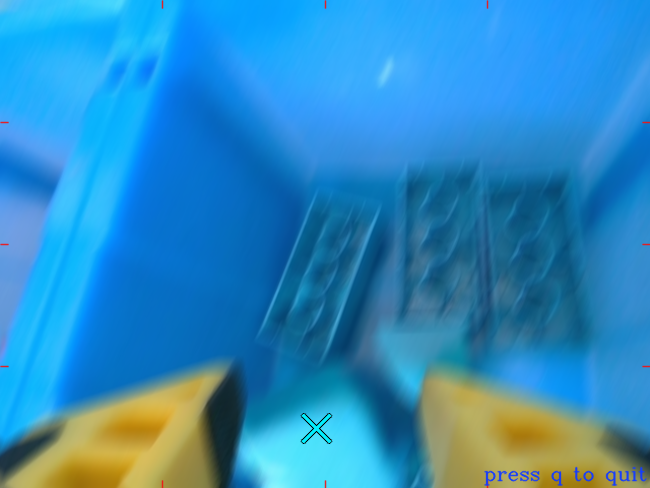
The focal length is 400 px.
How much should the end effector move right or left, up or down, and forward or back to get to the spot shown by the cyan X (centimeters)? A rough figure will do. left by 0 cm / down by 5 cm / forward by 2 cm
